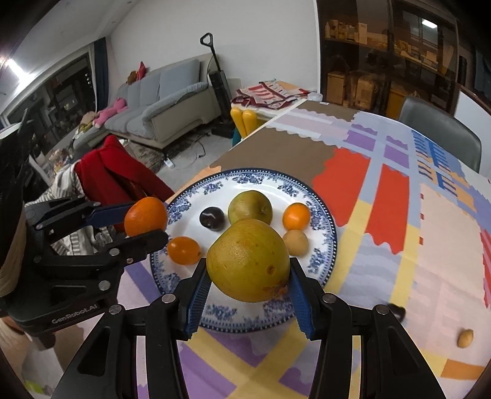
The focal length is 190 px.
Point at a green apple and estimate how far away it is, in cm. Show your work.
Location: (250, 206)
Edge pixels: (228, 207), (272, 207)
Span in the image = 272 - 228 = 44 px
True span ≈ 4.6 cm
Depth = focal length * true span / span in the image = 190 * 4.6 / 44 = 19.9 cm
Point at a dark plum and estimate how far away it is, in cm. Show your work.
Location: (212, 217)
Edge pixels: (212, 206), (212, 230)
Span in the image = 230 - 206 = 24 px
True span ≈ 2.8 cm
Depth = focal length * true span / span in the image = 190 * 2.8 / 24 = 22.2 cm
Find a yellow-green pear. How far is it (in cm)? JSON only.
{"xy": [248, 259], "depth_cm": 9.0}
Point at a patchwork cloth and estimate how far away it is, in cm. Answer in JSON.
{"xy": [399, 215], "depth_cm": 20.6}
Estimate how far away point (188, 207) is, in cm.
24.9
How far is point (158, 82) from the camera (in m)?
1.867
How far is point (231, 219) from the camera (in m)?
0.198
